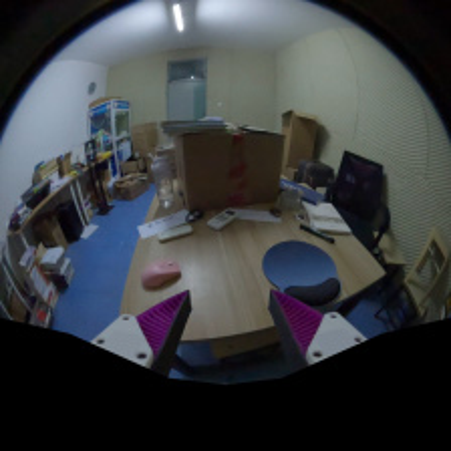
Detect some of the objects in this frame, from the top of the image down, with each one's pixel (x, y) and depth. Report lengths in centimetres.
- cardboard box: [298, 129], 194.2 cm
- cardboard box: [143, 137], 275.7 cm
- cardboard box: [129, 168], 283.6 cm
- cardboard box: [214, 172], 63.9 cm
- clear plastic bottle: [162, 172], 67.0 cm
- cardboard box: [131, 186], 240.3 cm
- black office chair: [357, 190], 124.4 cm
- white paper sheet: [242, 214], 69.9 cm
- white remote control: [228, 216], 65.3 cm
- open notebook: [325, 218], 64.7 cm
- white paper sheet: [160, 224], 64.1 cm
- white paper sheet: [89, 230], 183.5 cm
- white remote control: [170, 234], 56.7 cm
- blue mouse pad: [294, 262], 46.7 cm
- pink computer mouse: [160, 272], 41.6 cm

